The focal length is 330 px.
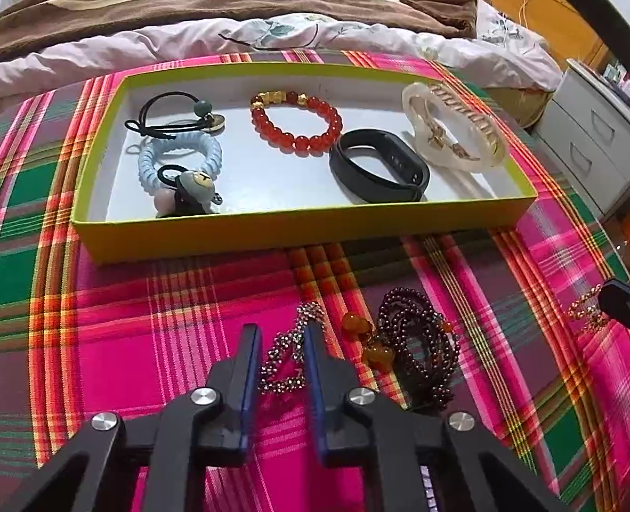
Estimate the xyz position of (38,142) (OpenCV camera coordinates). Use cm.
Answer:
(-21.9, -9.1, 18.0)

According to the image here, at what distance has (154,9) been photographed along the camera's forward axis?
471 millimetres

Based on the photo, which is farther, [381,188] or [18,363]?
[381,188]

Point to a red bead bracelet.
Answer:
(297, 123)

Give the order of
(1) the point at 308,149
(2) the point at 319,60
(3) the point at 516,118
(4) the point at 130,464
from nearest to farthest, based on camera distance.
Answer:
(4) the point at 130,464 → (1) the point at 308,149 → (2) the point at 319,60 → (3) the point at 516,118

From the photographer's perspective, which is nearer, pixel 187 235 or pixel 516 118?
pixel 187 235

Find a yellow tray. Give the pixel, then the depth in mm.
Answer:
[299,227], 153 mm

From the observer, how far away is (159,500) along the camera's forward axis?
1.68 inches

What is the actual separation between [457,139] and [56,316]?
0.31 metres

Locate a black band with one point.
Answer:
(377, 165)

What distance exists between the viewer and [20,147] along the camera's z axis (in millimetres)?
174

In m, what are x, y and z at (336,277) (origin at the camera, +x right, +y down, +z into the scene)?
(0.011, 0.011, 0.165)

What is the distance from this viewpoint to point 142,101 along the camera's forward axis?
0.20m

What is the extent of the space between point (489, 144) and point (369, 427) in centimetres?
19.5

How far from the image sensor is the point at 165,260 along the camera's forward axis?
15.1cm

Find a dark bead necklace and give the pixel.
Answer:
[417, 349]

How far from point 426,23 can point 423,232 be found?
899mm

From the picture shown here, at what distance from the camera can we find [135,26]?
42.9 centimetres

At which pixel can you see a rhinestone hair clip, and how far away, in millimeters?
(289, 357), 136 millimeters

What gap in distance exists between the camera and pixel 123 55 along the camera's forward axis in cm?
40.9

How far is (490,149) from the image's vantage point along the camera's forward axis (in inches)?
7.52

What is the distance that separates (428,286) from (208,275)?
11.5cm
